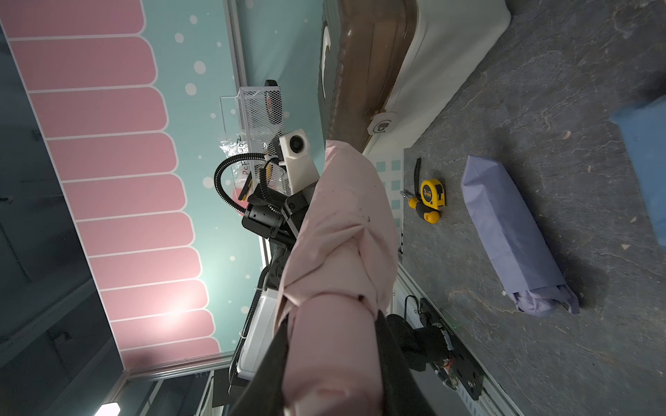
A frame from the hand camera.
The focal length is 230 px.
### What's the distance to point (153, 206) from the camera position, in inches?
26.4

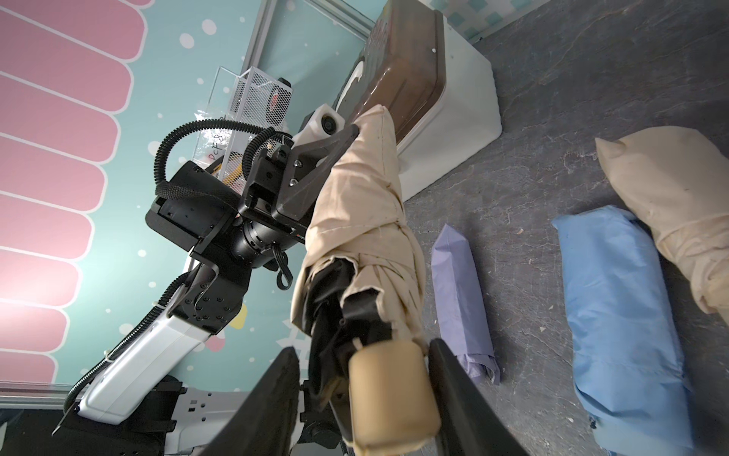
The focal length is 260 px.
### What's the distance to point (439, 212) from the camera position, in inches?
19.5

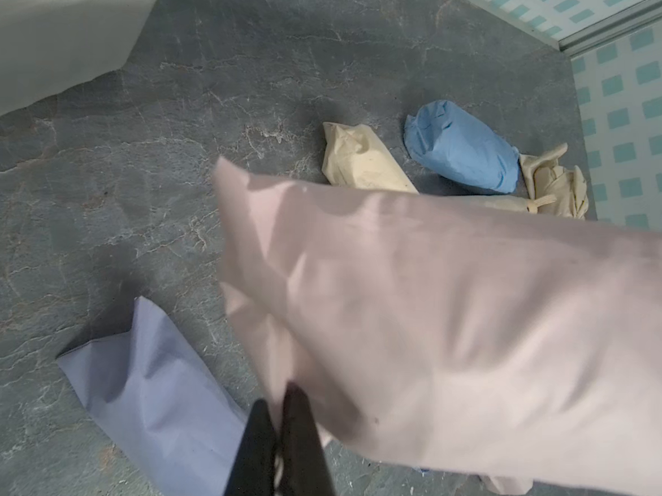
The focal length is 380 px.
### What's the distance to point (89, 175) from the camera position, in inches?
8.8

